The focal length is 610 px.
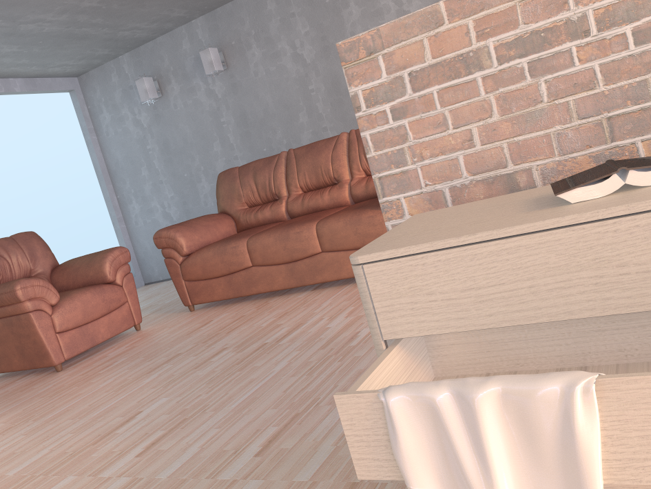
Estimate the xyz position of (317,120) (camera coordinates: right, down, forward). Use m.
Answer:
(-0.08, -1.14, 5.61)

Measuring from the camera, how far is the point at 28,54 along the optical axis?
5.50 meters

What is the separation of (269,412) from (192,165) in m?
4.61

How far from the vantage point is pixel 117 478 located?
6.46 ft

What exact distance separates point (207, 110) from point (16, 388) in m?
3.38

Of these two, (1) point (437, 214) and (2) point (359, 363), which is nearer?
(1) point (437, 214)

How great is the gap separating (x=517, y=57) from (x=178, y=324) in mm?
3369

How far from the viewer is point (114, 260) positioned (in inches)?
169

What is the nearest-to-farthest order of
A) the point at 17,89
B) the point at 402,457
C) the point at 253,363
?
the point at 402,457 → the point at 253,363 → the point at 17,89

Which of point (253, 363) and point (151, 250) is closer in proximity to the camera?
point (253, 363)

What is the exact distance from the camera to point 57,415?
9.39 ft

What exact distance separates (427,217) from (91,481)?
1.46 meters

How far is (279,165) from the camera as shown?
4.77 m

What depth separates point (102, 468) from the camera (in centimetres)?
208

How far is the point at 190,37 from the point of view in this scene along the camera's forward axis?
6.01 metres

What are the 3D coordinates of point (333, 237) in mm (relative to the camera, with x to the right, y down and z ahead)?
(51, -43, 3804)

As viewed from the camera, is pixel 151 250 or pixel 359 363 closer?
pixel 359 363

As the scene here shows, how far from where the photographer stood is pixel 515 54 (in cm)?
131

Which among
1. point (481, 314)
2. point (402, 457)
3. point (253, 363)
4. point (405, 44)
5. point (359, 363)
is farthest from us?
point (253, 363)

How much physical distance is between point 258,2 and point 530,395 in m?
5.45

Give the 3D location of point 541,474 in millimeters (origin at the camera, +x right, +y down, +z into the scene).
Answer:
(280, 299, 800)

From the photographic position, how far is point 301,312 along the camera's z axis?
11.5 feet

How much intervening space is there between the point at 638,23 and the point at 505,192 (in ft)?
1.38
